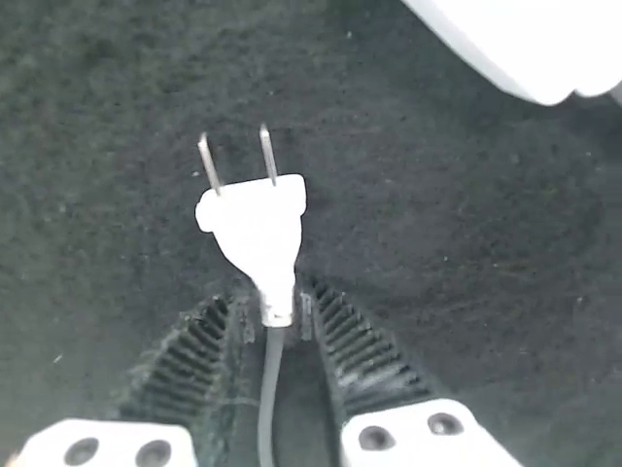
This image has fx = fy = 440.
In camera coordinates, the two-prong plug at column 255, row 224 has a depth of 9.9 centimeters.
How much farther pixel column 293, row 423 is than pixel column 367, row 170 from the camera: 3.3 centimeters.
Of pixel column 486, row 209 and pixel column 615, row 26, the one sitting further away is pixel column 486, row 209.
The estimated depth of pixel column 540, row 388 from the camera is 13.3 centimeters.
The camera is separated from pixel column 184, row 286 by 11.4 centimeters.
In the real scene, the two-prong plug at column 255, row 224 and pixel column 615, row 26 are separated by 7.7 centimeters, point to point.
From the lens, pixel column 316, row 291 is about 11.3 centimeters away.
